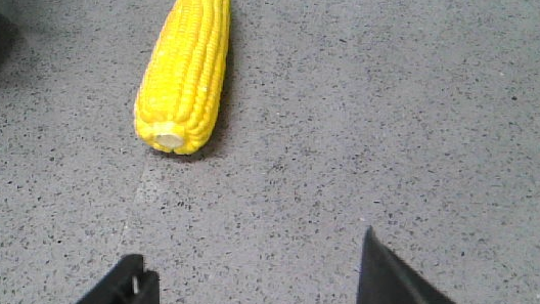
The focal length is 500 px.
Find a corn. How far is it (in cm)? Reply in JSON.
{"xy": [177, 104], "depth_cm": 29.7}
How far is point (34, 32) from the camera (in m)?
0.422
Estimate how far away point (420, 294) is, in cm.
8.9
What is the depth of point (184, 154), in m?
0.319
